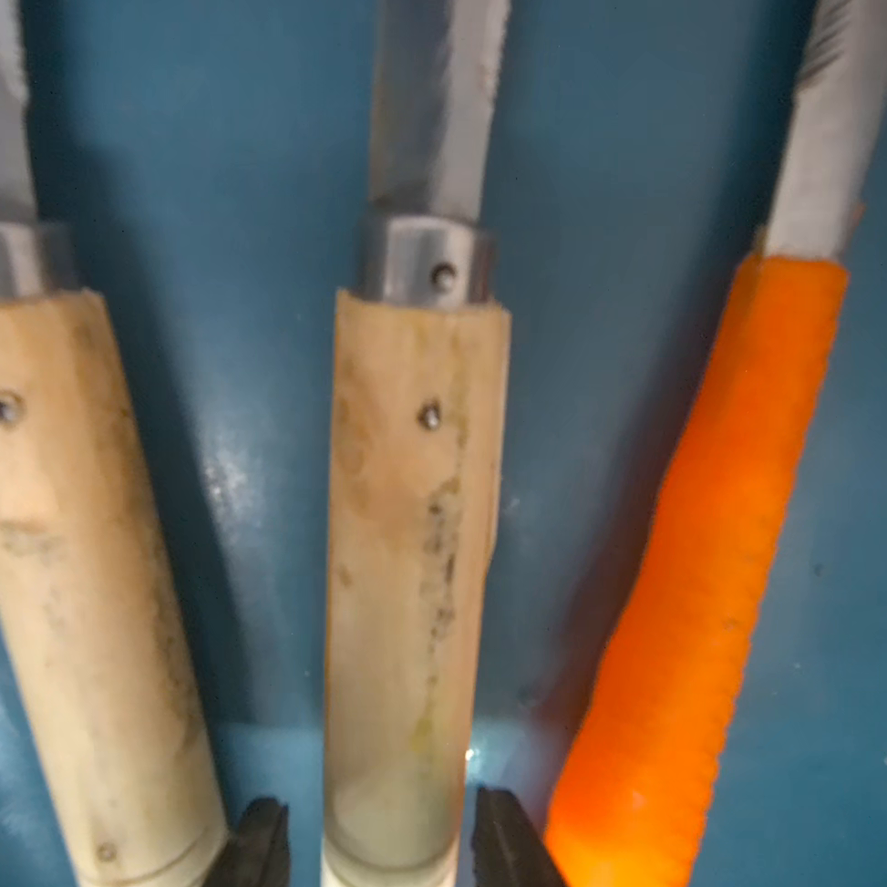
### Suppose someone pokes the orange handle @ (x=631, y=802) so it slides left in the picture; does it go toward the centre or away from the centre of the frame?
toward the centre

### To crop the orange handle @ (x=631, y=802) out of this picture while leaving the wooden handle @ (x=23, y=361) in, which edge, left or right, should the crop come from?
right

